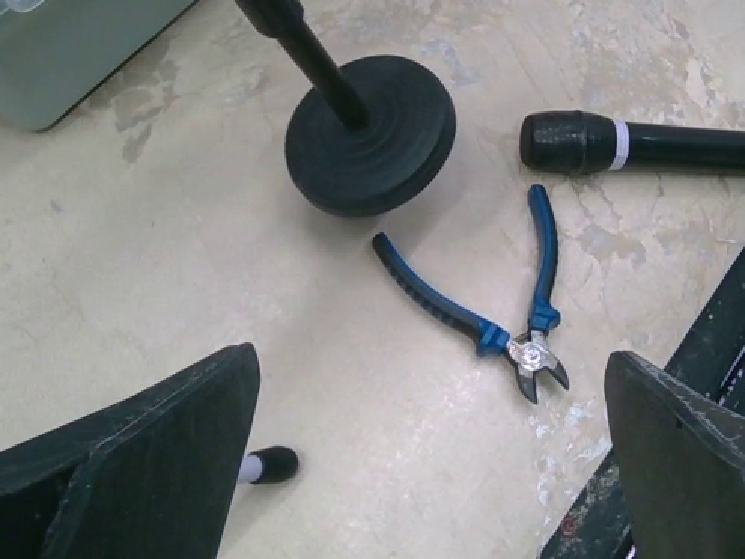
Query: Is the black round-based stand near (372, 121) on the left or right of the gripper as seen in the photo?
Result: Left.
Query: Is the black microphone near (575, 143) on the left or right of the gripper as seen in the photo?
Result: Right.
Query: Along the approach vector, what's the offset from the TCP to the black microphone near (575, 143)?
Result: 27 centimetres.
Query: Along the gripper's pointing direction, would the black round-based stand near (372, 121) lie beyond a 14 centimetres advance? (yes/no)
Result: Yes.
